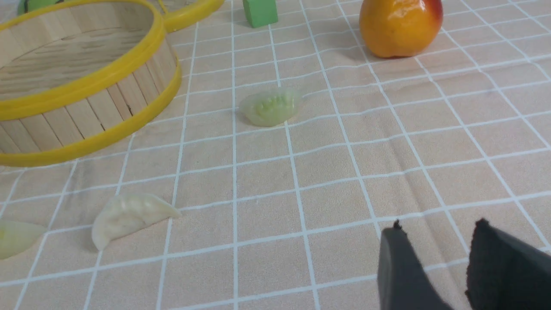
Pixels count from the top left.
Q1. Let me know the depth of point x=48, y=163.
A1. 0.359 meters

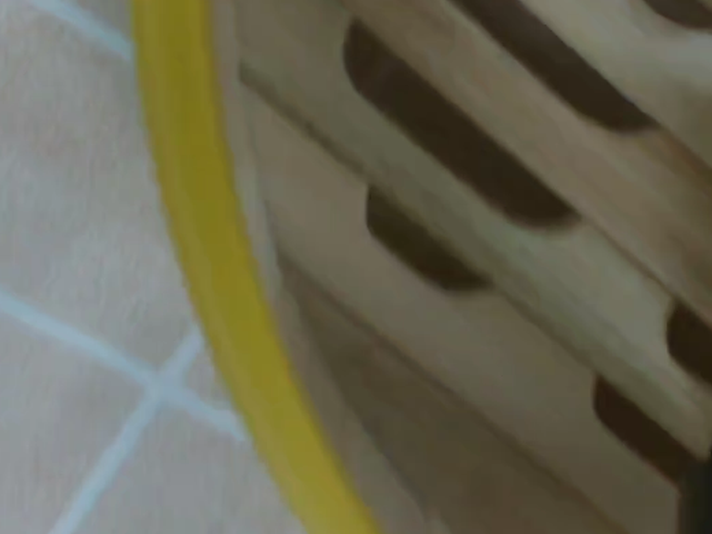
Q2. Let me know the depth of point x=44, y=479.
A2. 0.187 meters

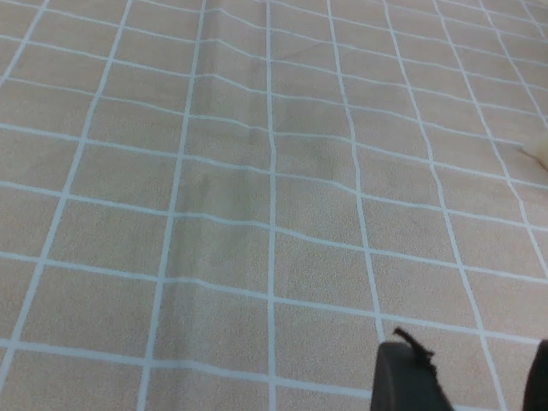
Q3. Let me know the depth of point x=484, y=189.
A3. 0.381 meters

